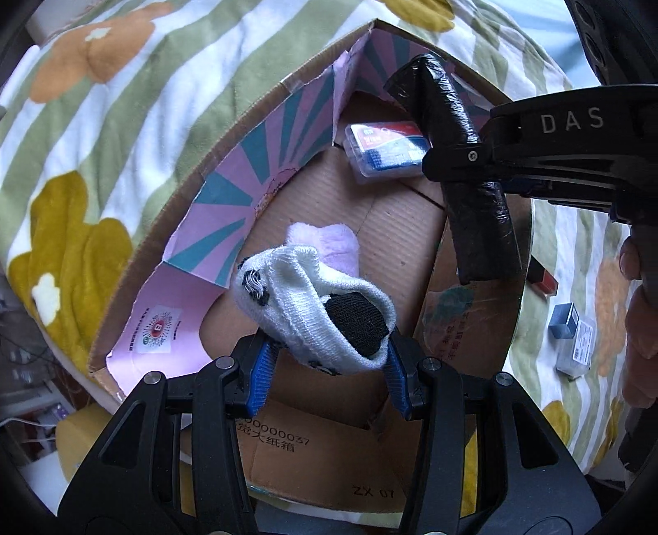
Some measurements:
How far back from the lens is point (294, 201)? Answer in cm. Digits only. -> 22.6
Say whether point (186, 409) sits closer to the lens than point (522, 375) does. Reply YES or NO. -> YES
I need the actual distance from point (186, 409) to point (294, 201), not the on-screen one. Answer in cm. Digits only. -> 19.3
